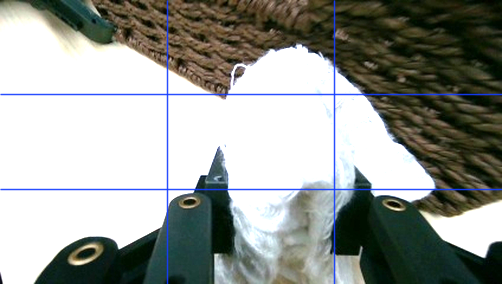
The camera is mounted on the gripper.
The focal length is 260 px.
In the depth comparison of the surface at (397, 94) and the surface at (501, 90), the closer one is the surface at (501, 90).
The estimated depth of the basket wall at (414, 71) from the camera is 77 millimeters.
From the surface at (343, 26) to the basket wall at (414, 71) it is 25 millimeters.
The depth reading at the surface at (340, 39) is 84 millimeters.
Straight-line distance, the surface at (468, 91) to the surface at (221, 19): 93 millimeters.
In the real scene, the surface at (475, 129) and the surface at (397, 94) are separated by 24 millimeters, point to point.
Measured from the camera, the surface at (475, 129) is 78 millimeters away.
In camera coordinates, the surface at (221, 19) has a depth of 112 millimeters.
